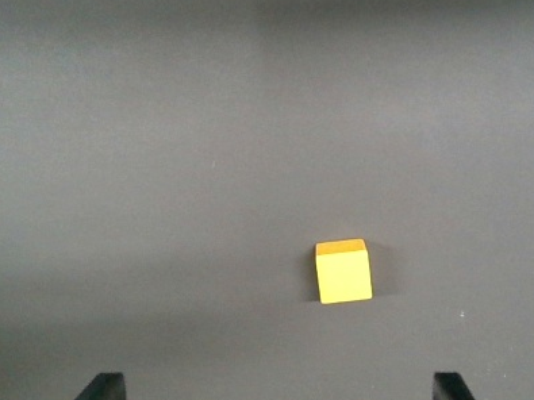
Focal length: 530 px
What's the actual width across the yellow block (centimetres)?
Roughly 4.9 cm.
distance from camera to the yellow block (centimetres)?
Looks like 50.2 cm.
